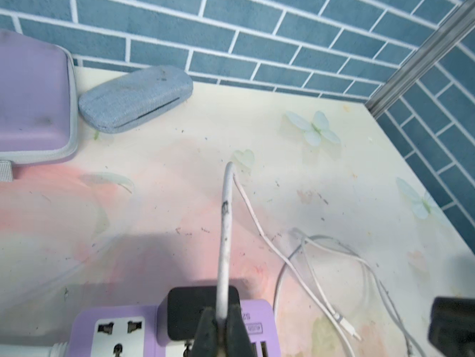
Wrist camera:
- What's the distance to the grey-blue case at 126,101 from the camera position?
- The depth is 286 millimetres.
- How far is the grey-blue case at 126,101 located from the purple power strip at 258,315?
- Roughly 254 millimetres in a straight line.
- I'm curious how long the grey-blue case at 126,101 is.
- Approximately 154 millimetres.
